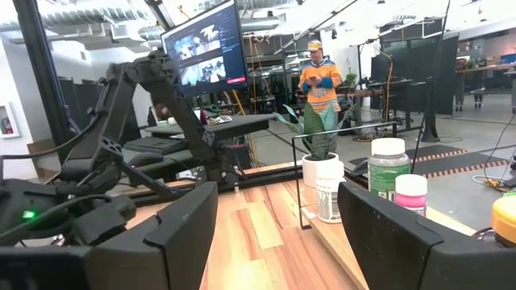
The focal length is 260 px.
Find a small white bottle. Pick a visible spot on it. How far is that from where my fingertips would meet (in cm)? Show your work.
Where the fingertips would meet: pixel (281, 190), depth ≈ 10.9 cm
Small white bottle: pixel (330, 174), depth ≈ 40.4 cm
Forward = object depth - fingertip depth = 40.4 - 10.9 = 29.5 cm
Right of the fingertips ≈ 10.6 cm
Down from the fingertips ≈ 2.5 cm
Straight-line distance = √(forward² + right² + down²) = √(29.5² + 10.6² + 2.5²) = 31.4 cm
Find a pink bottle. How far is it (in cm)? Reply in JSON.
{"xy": [411, 182], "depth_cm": 34.9}
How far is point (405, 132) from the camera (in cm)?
378.6
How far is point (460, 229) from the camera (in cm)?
35.8
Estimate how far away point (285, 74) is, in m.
4.759
